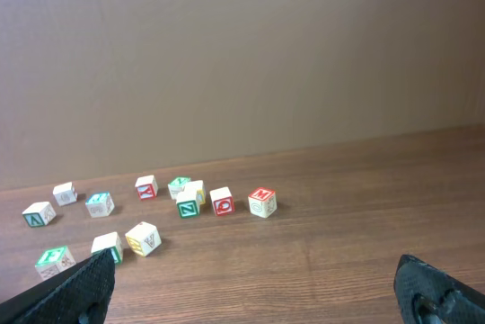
Question: fingertips to the animal cube at (143, 237), forward component along the gripper's axis only?
Answer: 9.2 in

Question: fingertips to the bee-and-Y cube at (57, 259), forward component along the gripper's axis only?
Answer: 8.0 in

Question: On which side, left or right, of the fingers is the bee-and-Y cube at (57, 259)?
Answer: left

Question: side-to-side offset of the animal cube at (143, 237) from fingertips
Answer: left by 5.8 in

